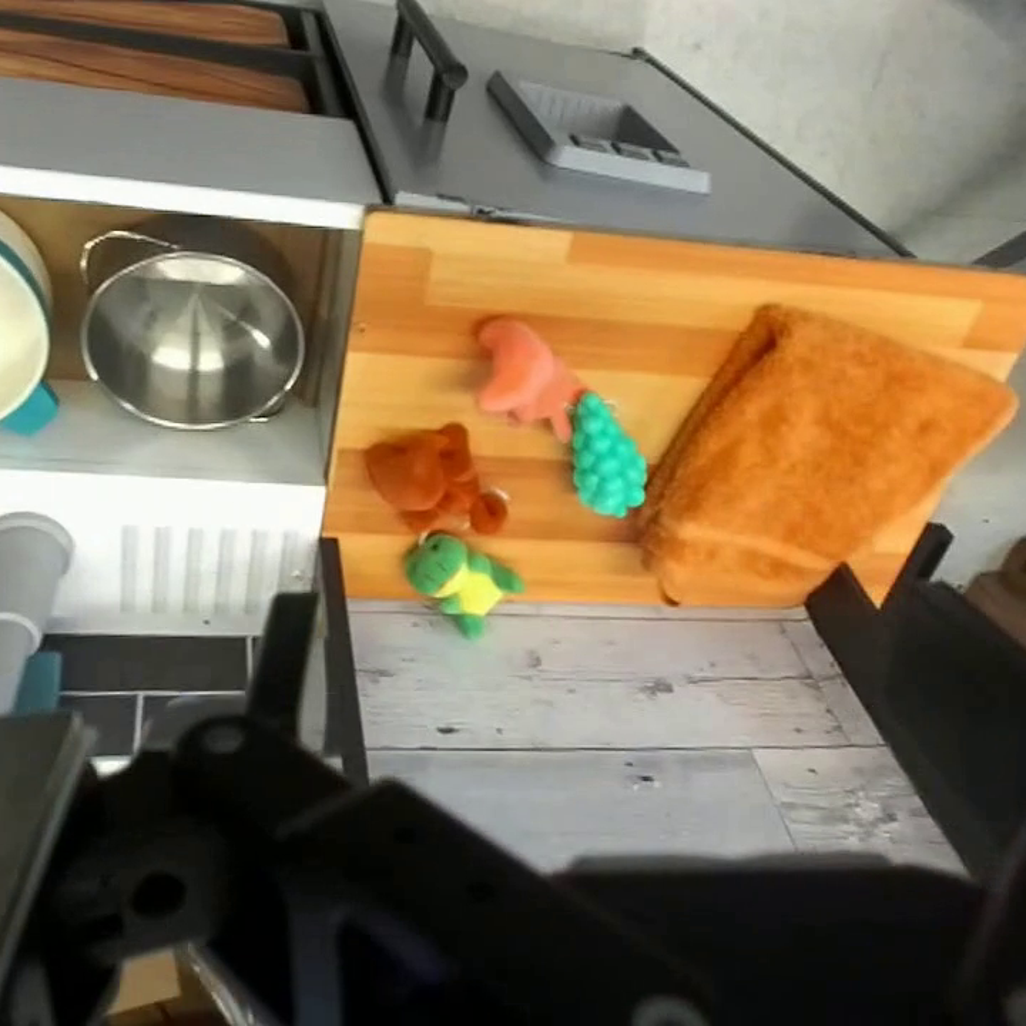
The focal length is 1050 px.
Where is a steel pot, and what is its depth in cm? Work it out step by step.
Location: (188, 332)
Opposite edges: (81, 322), (301, 322)
Apparent size = 301 - 81 = 220 px
Real size: about 11.8 cm
Distance = focal length * real size / apparent size = 1050 * 11.8 / 220 = 56.3 cm
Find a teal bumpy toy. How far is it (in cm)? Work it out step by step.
Location: (606, 458)
Opposite edges: (609, 406), (609, 516)
Apparent size = 516 - 406 = 110 px
Real size: about 6.1 cm
Distance = focal length * real size / apparent size = 1050 * 6.1 / 110 = 58.2 cm
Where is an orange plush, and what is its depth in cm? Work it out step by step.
Location: (422, 468)
Opposite edges: (396, 509), (473, 467)
Apparent size = sqrt((473 - 396)^2 + (509 - 467)^2) = 88 px
Real size: about 4.7 cm
Distance = focal length * real size / apparent size = 1050 * 4.7 / 88 = 56.1 cm
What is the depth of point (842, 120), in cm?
110.5
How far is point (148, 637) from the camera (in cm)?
63.5
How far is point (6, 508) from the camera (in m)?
0.57
